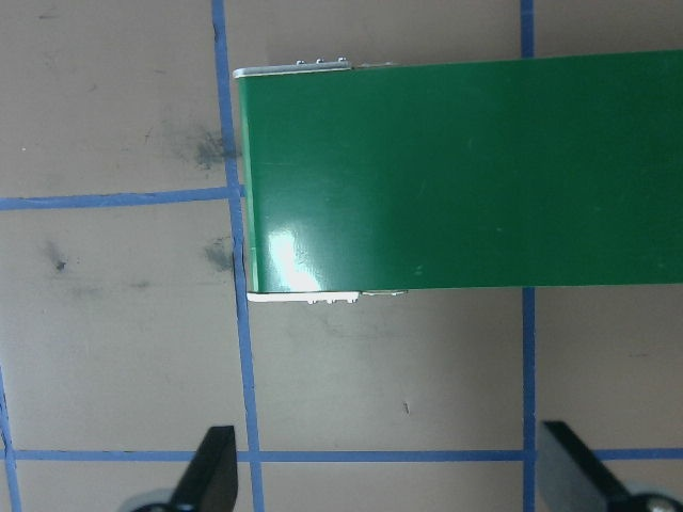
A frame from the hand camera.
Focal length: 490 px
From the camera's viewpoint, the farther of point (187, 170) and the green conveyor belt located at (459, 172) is point (187, 170).
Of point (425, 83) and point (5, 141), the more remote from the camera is point (5, 141).
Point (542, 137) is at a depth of 327 mm.
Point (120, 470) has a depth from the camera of 459 mm.
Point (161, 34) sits 405 mm from the camera.
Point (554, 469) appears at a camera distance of 133 mm.
